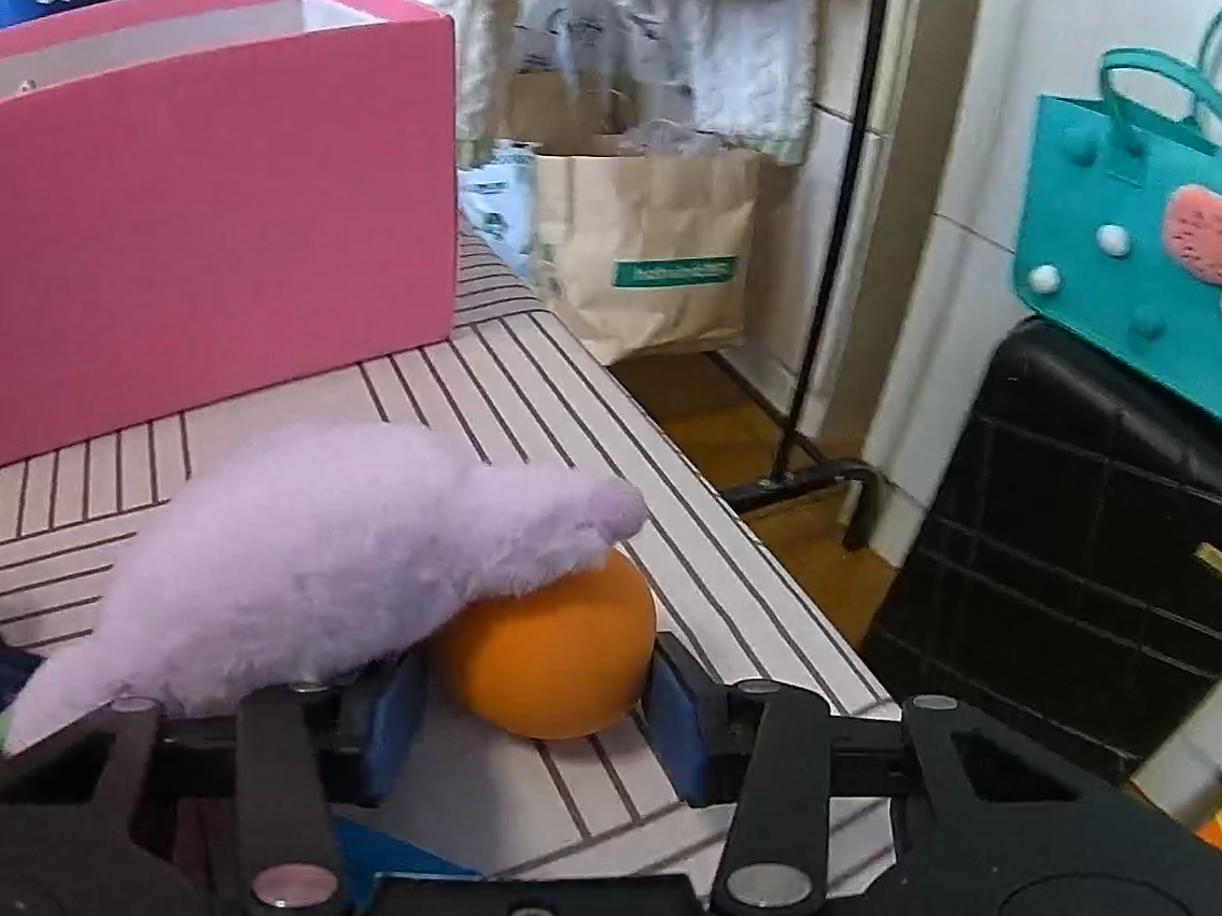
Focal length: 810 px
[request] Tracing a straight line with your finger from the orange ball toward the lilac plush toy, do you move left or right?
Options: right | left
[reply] left
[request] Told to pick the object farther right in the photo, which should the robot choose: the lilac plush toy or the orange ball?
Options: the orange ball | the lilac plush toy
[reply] the orange ball
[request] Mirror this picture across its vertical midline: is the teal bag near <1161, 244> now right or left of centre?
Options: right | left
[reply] left
